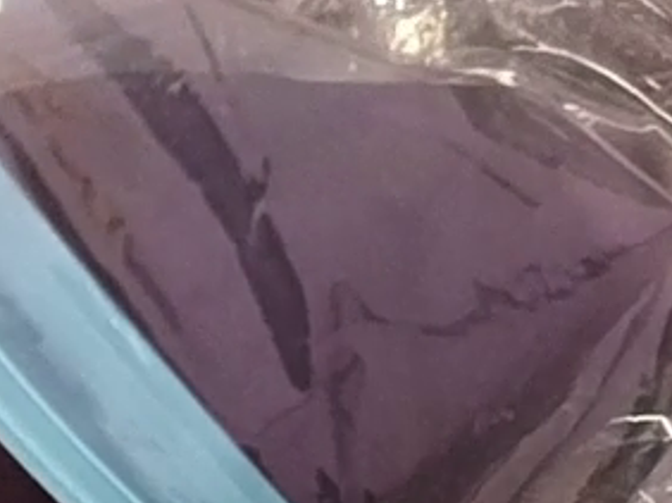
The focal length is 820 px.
Relative to the camera, pixel [668, 501] sits at a depth of 12.3 centimeters.
Pixel [532, 27] is at a depth of 14.3 centimeters.
From the lens, pixel [511, 44] is about 14.3 centimeters away.
Pixel [577, 39] sits 14.0 centimeters from the camera.
Taking depth into account, pixel [439, 25] and pixel [644, 134] are 4.3 centimeters apart.
The direct distance between pixel [511, 44] and pixel [532, 27] works out to 0.5 centimeters.
The camera depth at pixel [439, 25] is 14.8 centimeters.
Between pixel [577, 39] and pixel [666, 51], the distance is 1.6 centimeters.
